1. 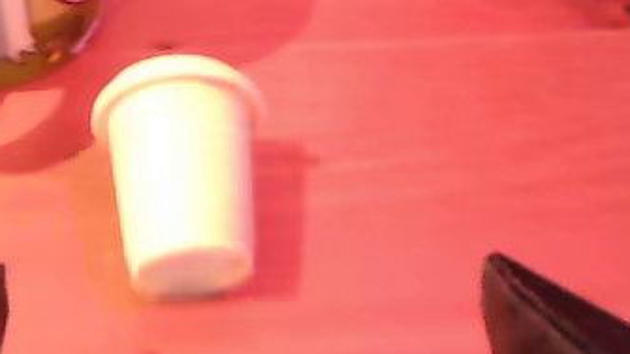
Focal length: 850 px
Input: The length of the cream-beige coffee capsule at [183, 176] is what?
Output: 49 mm.
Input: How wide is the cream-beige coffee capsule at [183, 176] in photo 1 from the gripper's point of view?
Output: 27 mm.
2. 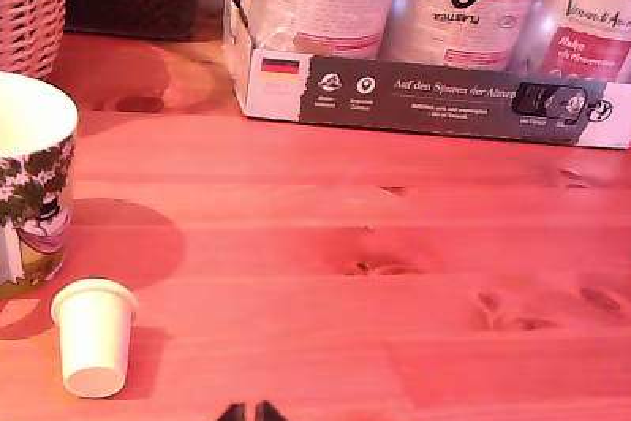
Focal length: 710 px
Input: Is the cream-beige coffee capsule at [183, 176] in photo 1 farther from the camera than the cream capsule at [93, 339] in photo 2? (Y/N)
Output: N.
